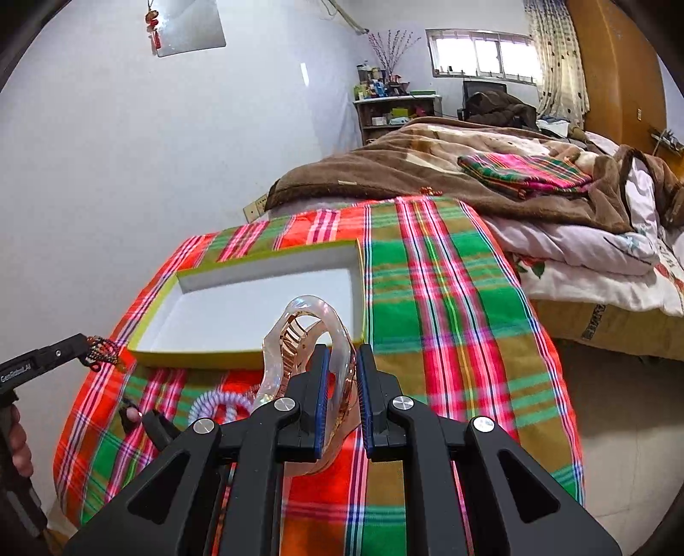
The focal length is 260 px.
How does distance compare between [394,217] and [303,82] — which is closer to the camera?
[394,217]

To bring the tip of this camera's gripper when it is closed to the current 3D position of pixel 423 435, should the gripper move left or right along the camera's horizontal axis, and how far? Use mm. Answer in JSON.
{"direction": "right", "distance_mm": 21}

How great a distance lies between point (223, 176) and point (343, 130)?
1.258 meters

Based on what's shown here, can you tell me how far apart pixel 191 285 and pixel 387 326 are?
29.7cm

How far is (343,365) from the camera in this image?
10.9 centimetres

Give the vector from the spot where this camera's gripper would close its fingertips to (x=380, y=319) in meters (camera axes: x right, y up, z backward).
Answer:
(0.037, 0.006, -0.117)

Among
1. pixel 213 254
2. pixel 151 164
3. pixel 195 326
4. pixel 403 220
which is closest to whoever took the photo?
pixel 195 326

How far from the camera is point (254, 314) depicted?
0.287 m

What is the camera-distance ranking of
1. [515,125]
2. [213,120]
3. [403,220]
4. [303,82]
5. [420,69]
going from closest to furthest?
1. [403,220]
2. [213,120]
3. [303,82]
4. [515,125]
5. [420,69]

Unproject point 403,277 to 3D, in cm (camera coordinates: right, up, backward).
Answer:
(7.0, 1.0, -28.6)

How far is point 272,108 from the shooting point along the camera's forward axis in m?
1.199

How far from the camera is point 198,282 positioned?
35.1cm

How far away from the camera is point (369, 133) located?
2.140 meters

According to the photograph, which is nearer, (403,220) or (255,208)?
(403,220)

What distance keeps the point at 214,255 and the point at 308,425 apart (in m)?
0.422

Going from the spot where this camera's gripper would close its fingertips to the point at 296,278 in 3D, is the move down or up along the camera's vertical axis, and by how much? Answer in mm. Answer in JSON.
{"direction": "up", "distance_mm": 47}

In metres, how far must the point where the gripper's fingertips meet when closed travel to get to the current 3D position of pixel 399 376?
0.091

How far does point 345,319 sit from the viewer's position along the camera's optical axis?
0.256 metres

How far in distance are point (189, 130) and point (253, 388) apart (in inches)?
44.07

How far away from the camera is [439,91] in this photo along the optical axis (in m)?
1.855

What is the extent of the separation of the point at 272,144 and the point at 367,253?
1274mm

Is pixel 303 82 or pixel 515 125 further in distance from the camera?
pixel 515 125

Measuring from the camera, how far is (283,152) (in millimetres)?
1372

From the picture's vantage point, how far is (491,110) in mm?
1524

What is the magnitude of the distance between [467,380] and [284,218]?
40.6 cm

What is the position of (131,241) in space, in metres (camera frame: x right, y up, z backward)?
(-0.774, 0.166, -0.735)

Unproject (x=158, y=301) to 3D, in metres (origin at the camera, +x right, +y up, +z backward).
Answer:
(-0.252, -0.020, -0.303)
